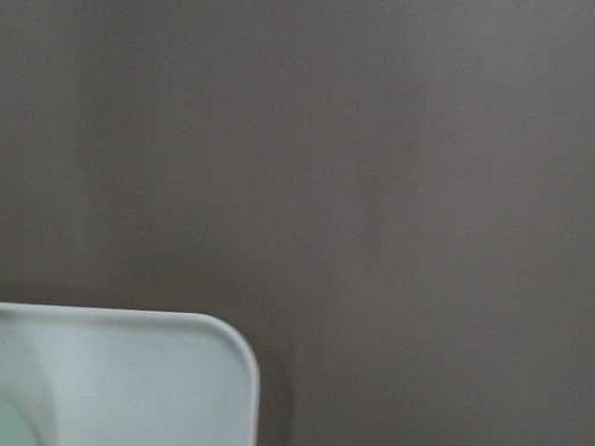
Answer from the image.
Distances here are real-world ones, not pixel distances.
- the spot at pixel (253, 33) / the spot at pixel (21, 250) distance: 0.17 metres
- sensor-to-spot at pixel (476, 272) distance: 0.26 metres
- depth to the spot at pixel (488, 202): 0.26 metres
- the spot at pixel (21, 250) camera range: 0.29 metres
- the spot at pixel (253, 33) camera range: 0.27 metres
- depth of the spot at pixel (489, 246): 0.26 metres
- camera range to the spot at pixel (112, 43): 0.28 metres
